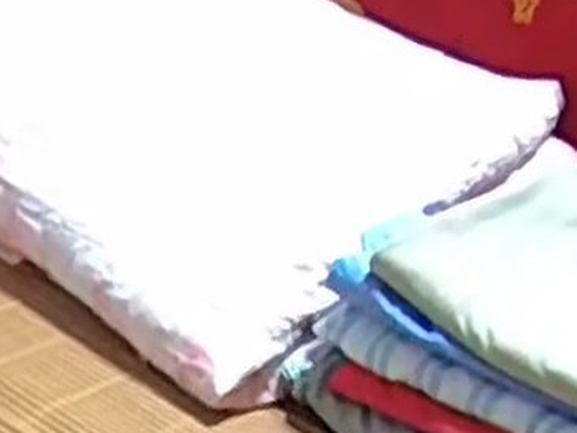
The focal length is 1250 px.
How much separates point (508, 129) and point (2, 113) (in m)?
0.429

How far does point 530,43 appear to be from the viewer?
1.151 m

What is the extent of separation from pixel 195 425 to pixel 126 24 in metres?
0.471

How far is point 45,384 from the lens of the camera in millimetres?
866

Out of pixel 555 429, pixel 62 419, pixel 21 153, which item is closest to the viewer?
pixel 555 429

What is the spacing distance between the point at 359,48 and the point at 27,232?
36.8cm

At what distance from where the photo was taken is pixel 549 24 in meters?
1.134

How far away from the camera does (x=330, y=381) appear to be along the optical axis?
85.8 centimetres

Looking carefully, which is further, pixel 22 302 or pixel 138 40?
pixel 138 40

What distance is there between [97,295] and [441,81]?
38.9cm

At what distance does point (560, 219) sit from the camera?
866 millimetres

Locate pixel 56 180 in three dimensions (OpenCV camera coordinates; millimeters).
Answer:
(-188, -30, 1002)

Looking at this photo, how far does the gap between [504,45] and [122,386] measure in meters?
0.510

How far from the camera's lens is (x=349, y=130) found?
106.9 centimetres

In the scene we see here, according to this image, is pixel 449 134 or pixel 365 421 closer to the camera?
pixel 365 421

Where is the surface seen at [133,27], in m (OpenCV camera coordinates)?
(-0.145, -0.178, 1.168)

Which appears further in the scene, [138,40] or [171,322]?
[138,40]

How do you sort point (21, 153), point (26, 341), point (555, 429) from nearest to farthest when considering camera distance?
point (555, 429) → point (26, 341) → point (21, 153)

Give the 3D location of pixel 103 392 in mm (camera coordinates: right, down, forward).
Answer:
(-129, 124, 869)

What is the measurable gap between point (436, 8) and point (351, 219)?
307 millimetres

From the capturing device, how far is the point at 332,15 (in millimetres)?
1206

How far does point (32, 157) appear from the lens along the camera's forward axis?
1.023 meters

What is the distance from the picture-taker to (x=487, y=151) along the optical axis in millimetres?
1030
